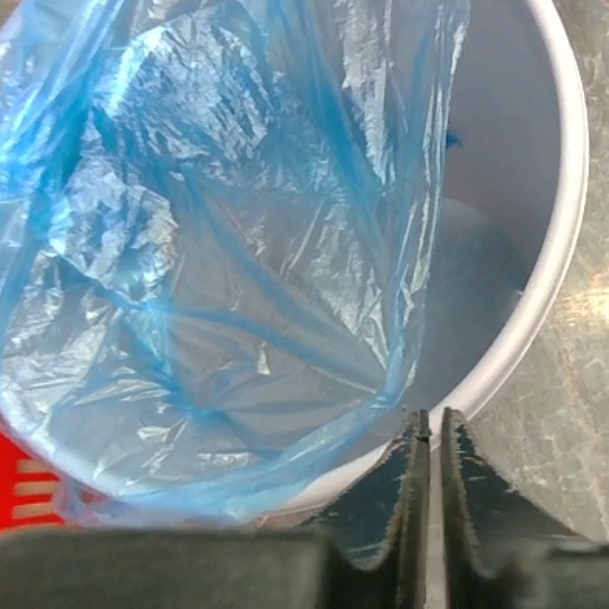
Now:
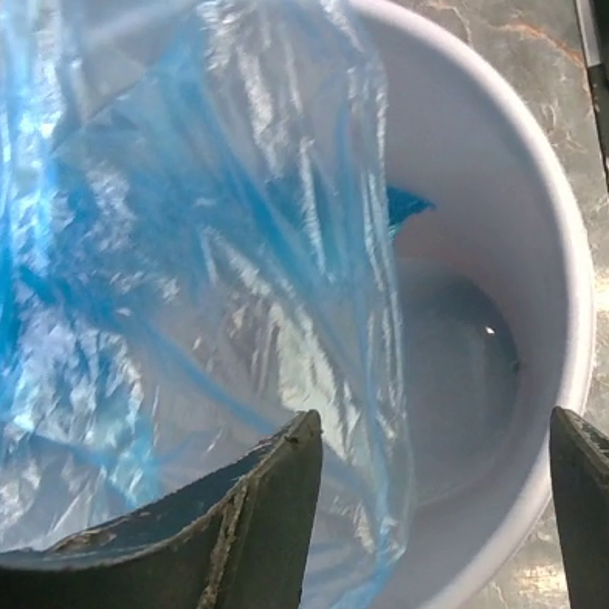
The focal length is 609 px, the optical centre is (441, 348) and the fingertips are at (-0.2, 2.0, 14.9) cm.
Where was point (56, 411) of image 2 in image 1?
[85, 245]
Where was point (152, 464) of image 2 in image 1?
[165, 315]
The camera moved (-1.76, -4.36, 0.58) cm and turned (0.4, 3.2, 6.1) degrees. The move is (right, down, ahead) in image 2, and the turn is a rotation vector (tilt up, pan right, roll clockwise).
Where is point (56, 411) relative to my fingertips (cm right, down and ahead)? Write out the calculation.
Same point in image 1: (85, 245)
Lens distortion: small
With the camera's turn undone = (85, 245) rotated by (-0.4, -3.2, -6.1) degrees = (29, 287)
Disparity in y = 287 − 411 = -124 px
Pixels from centre = 287 − 348 = -61 px
Depth = (focal length × move down − pixels from centre × move ahead) ÷ disparity = (609 × (-4.36) − (-61) × 0.58) ÷ (-124) = (-2655.24 − (-35.38)) ÷ (-124) = -2619.86 ÷ (-124) = 21.1 cm
Right of the camera ≈ -13.5 cm
Down from the camera ≈ 2.2 cm
From the fingertips = (right, down, depth) − fingertips = (-13.5, 2.2, 21.1) − (-0.2, 2.0, 14.9) = (-13.3, 0.2, 6.2) cm
Between the fingers? no
